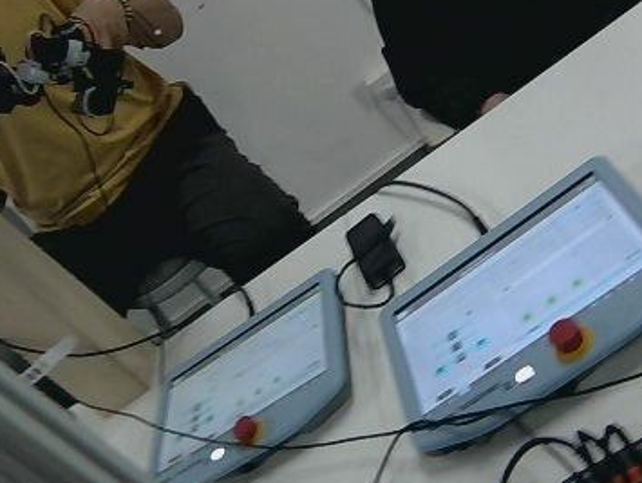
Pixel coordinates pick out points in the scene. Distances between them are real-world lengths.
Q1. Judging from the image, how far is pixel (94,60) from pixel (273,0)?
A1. 1242 mm

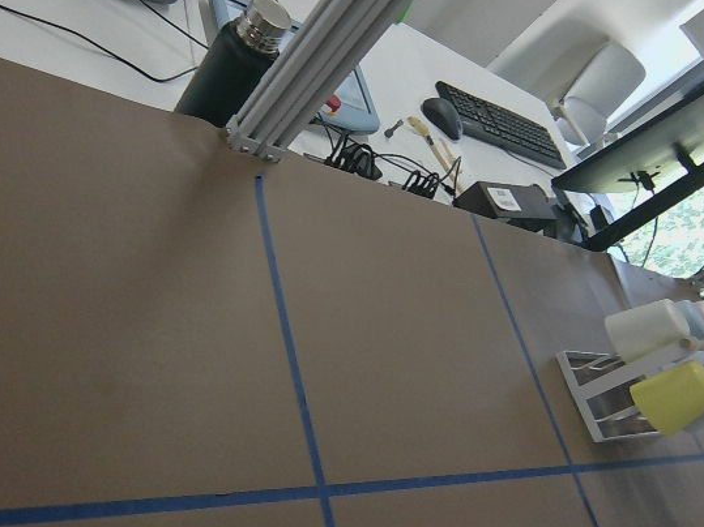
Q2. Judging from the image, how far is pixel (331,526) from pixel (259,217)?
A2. 318 mm

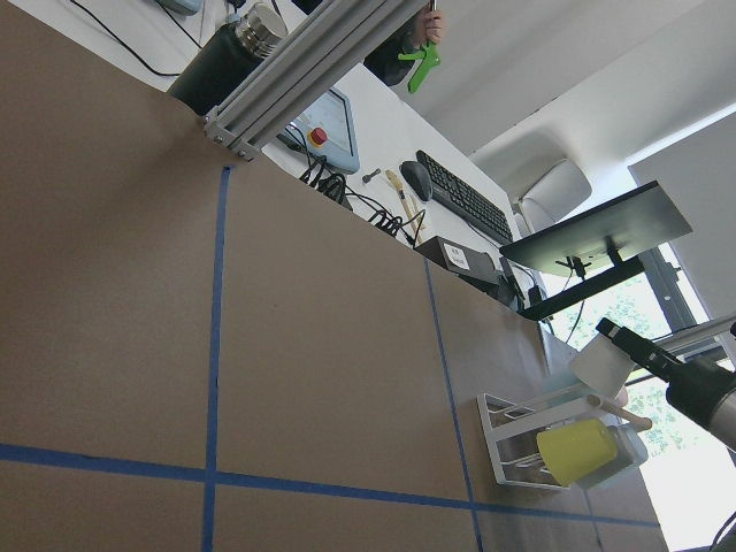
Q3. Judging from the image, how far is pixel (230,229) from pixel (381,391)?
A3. 263 mm

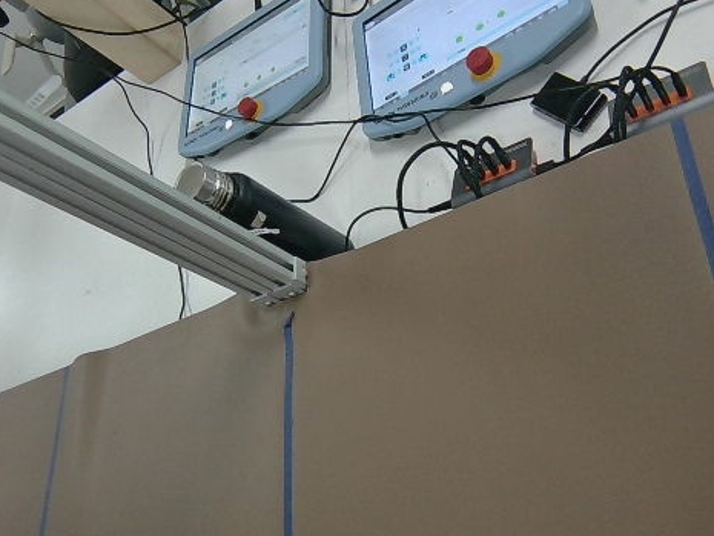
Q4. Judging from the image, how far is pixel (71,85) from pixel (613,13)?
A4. 1179 mm

